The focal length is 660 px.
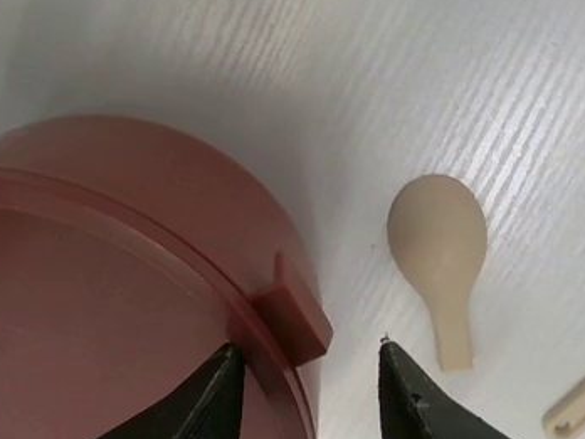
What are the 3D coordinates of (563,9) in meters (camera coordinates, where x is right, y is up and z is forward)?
(0.085, 0.066, 0.206)

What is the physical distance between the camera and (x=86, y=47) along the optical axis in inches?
8.85

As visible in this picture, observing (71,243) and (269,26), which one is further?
(269,26)

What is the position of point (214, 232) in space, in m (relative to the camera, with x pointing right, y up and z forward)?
(-0.018, -0.003, 0.156)

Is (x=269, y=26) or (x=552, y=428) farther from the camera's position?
(x=552, y=428)

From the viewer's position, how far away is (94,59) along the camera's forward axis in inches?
8.88

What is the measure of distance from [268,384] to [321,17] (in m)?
0.124

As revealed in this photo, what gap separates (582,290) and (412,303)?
0.204ft

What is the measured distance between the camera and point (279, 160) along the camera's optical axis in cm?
23.1

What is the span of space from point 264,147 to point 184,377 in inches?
3.83

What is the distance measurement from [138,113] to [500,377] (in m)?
0.166

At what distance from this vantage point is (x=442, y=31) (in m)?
0.212

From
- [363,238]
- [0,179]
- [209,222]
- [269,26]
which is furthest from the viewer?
[363,238]

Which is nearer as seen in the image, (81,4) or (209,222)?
(209,222)

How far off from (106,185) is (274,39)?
0.310 ft

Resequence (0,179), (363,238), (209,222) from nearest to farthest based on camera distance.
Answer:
(0,179), (209,222), (363,238)

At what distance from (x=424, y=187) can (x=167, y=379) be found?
11.5cm

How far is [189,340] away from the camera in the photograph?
0.153 m

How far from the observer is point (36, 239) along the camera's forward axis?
0.149m

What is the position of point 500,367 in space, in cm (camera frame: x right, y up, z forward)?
(8.1, -5.7, 24.8)

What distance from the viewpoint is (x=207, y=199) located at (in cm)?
17.4

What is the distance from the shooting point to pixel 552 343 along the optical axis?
0.798 ft

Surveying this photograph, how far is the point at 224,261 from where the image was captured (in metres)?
0.145
